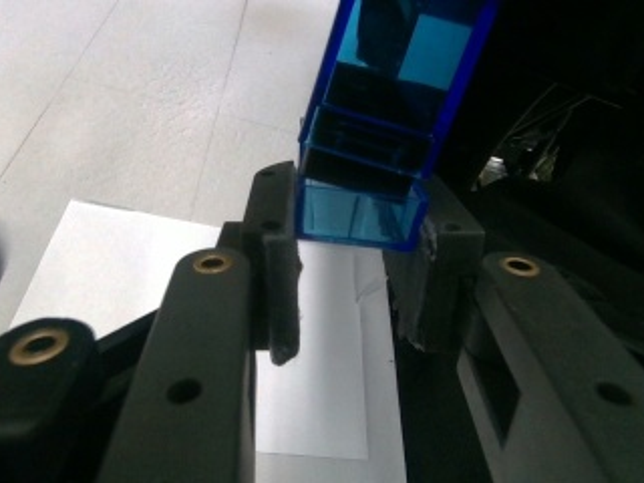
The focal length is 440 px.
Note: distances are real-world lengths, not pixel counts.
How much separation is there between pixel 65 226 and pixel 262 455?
0.136m

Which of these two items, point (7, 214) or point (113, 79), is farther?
point (113, 79)

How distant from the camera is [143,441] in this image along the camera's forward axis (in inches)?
1.78

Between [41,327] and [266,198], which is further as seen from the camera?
[266,198]

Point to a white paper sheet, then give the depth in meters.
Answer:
[137,272], 0.196 meters

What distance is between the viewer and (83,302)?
0.592ft

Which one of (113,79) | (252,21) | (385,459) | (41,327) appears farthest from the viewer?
(252,21)

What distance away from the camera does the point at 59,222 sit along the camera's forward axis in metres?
0.199

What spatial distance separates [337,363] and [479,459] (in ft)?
0.247

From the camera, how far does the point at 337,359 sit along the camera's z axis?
0.661 ft

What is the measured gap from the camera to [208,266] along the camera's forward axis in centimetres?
8.0

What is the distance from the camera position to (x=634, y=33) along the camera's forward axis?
29.0 cm

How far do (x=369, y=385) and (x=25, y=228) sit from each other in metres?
0.172

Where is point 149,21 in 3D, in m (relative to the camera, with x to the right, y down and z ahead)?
(-0.128, -0.164, 0.318)

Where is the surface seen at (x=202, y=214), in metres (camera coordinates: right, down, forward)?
(-0.063, -0.014, 0.227)

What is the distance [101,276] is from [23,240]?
0.039 m

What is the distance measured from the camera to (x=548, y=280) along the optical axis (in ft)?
0.254

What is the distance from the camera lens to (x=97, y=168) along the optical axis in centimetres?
22.4
